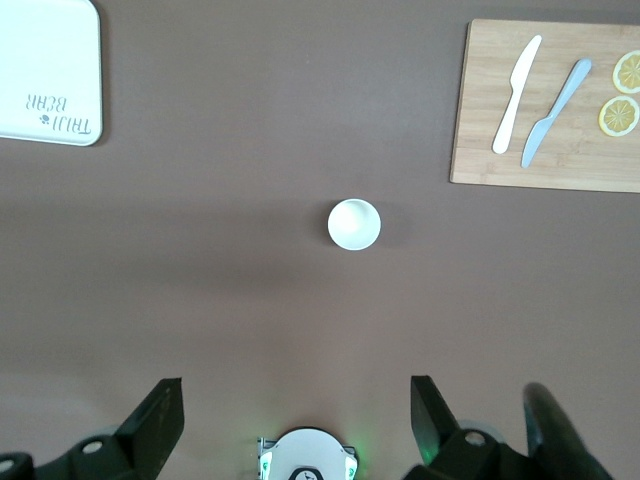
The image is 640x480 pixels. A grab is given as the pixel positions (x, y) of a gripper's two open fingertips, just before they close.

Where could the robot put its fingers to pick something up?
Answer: [[325, 229], [381, 212]]

